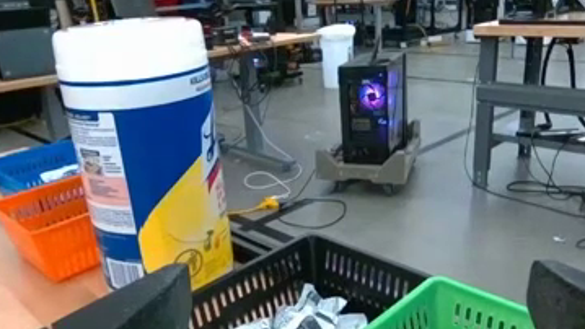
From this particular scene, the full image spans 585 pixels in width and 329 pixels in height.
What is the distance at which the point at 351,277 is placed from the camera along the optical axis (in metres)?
0.37

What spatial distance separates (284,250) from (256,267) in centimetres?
2.8

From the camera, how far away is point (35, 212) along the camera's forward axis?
528 mm

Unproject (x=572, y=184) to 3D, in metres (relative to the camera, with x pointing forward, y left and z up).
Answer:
(2.650, -1.437, -0.105)

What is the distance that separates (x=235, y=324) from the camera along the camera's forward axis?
1.162ft

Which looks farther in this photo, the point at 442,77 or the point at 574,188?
the point at 442,77

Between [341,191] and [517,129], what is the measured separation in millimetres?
1062

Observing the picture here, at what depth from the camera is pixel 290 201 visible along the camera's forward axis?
2.68 m

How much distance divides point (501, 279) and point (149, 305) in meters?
2.01

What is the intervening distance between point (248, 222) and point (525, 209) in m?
1.31

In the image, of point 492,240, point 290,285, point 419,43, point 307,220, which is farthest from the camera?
point 419,43

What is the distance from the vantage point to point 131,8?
2.82m

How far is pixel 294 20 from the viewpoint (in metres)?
4.53

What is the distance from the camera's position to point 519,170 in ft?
9.48

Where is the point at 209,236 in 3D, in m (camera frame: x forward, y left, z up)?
(0.406, 0.064, -0.056)

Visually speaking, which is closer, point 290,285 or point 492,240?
point 290,285

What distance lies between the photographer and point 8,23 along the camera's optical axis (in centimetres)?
201.7

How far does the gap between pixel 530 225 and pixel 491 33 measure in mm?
904

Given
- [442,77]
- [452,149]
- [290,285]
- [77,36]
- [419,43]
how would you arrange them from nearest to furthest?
[77,36], [290,285], [452,149], [442,77], [419,43]

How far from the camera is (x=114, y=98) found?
34.4 centimetres

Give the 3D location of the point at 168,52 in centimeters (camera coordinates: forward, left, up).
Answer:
(33.7, 7.8, 7.0)

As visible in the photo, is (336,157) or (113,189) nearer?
(113,189)

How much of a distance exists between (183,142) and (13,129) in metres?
3.42
